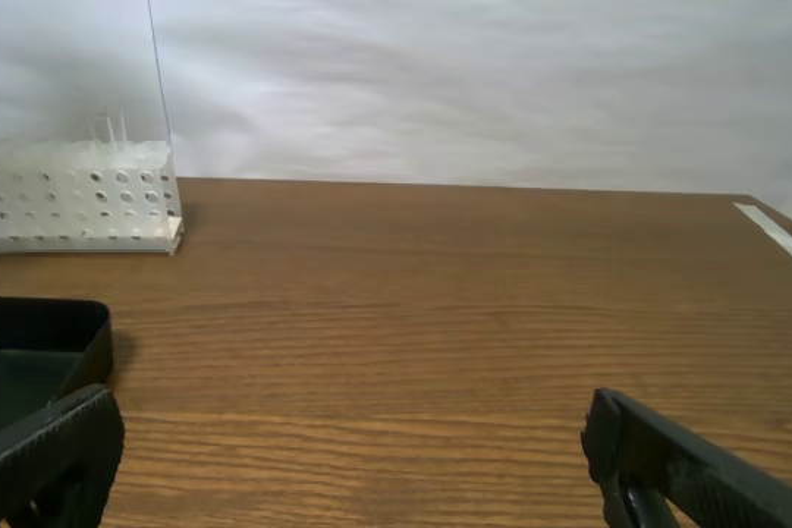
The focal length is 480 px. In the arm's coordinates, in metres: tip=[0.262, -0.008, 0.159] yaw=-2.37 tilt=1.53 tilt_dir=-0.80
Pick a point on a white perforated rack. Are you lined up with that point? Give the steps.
White perforated rack: at (68, 198)
Where the gripper would land if lowered vertically: below the picture
Error right in the picture ≈ -0.261 m
Error up in the picture ≈ 0.327 m
Picture right, in the arm's axes = (cos(yaw), sin(yaw)) = (cos(-2.37), sin(-2.37)) = (-0.717, -0.697)
Picture up, in the arm's axes = (-sin(yaw), cos(yaw)) = (0.697, -0.717)
Move = error right × picture right + error up × picture up = -0.261 × (-0.717, -0.697) + 0.327 × (0.697, -0.717) = (0.415, -0.053) m
Target = tip + move = (0.262, -0.008) + (0.415, -0.053) = (0.677, -0.061) m
Length of the move = √(0.415² + (-0.053)²) = 0.418 m
Lined up (within 0.02 m)? 0.418 ≥ 0.02, so no
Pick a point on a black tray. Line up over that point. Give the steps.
Black tray: at (52, 332)
Where the gripper would land if lowered vertically: below the picture
Error right in the picture ≈ -0.209 m
Error up in the picture ≈ 0.189 m
Picture right, in the arm's axes = (cos(yaw), sin(yaw)) = (cos(-2.37), sin(-2.37)) = (-0.717, -0.697)
Picture up, in the arm's axes = (-sin(yaw), cos(yaw)) = (0.697, -0.717)
Move = error right × picture right + error up × picture up = -0.209 × (-0.717, -0.697) + 0.189 × (0.697, -0.717) = (0.282, 0.010) m
Target = tip + move = (0.262, -0.008) + (0.282, 0.010) = (0.544, 0.002) m
Length of the move = √(0.282² + 0.010²) = 0.282 m
Lined up before moving (within 0.02 m)? 0.282 ≥ 0.02, so no
